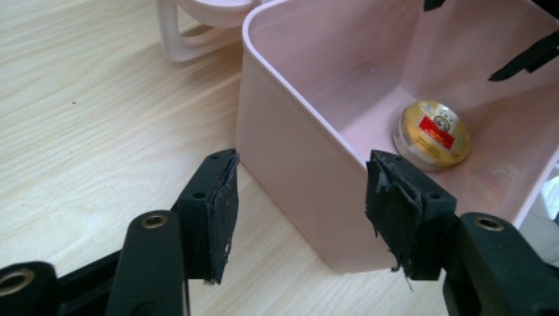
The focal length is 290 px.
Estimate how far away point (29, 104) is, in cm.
23.3
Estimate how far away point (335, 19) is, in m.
0.216
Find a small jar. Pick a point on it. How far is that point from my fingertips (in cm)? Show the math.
Where the fingertips would meet: at (303, 176), depth: about 11.4 cm
Small jar: at (430, 133), depth: about 27.0 cm
Forward = object depth - fingertip depth = 27.0 - 11.4 = 15.6 cm
Right of the fingertips: about 13.3 cm
Down from the fingertips: about -3.1 cm
Distance = sqrt(forward^2 + right^2 + down^2) = sqrt(15.6^2 + 13.3^2 + (-3.1)^2) = 20.7 cm
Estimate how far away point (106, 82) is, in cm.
25.7
